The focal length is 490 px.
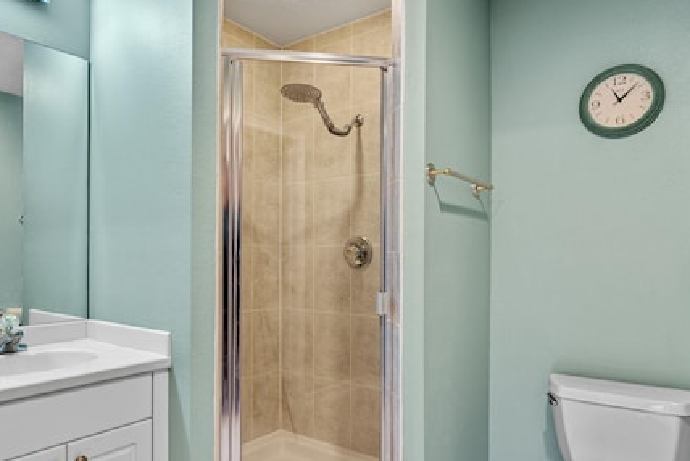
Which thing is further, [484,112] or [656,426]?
[484,112]

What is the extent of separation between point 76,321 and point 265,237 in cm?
85

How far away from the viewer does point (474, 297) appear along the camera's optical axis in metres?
2.23

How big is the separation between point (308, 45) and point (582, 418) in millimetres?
2306

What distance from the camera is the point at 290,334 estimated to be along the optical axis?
2.13 meters

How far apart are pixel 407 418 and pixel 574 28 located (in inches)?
69.8

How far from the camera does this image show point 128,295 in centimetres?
178

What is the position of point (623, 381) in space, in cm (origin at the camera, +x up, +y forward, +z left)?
(-62, 207, -111)

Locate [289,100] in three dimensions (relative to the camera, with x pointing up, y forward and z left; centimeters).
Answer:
(52, 203, 23)

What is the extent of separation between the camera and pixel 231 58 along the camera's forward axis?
176 centimetres

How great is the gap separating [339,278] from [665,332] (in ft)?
4.19

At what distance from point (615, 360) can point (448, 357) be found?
701 millimetres

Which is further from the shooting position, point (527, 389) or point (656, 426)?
point (527, 389)

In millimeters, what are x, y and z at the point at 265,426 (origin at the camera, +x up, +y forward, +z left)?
(-828, 1983, 338)

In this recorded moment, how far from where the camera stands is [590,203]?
2.20 metres

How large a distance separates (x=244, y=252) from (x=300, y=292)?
1.54ft

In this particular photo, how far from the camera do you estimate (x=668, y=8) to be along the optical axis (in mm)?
2114

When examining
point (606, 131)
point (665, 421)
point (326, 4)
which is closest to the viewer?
point (665, 421)

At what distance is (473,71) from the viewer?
7.43 feet

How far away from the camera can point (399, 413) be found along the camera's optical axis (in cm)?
178

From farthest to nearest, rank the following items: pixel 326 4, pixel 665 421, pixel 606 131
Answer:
pixel 326 4 → pixel 606 131 → pixel 665 421

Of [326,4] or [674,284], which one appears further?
[326,4]

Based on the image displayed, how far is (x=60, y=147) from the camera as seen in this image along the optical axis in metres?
1.92
